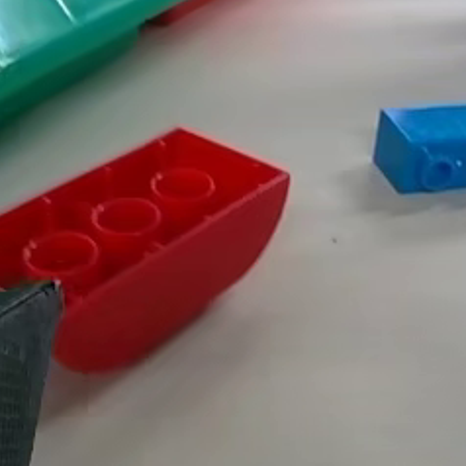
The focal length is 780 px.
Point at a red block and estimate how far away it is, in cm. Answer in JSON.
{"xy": [126, 249], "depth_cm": 14.2}
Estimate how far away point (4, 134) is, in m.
0.23
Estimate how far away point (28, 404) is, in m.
0.09
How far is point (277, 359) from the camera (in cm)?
15.4
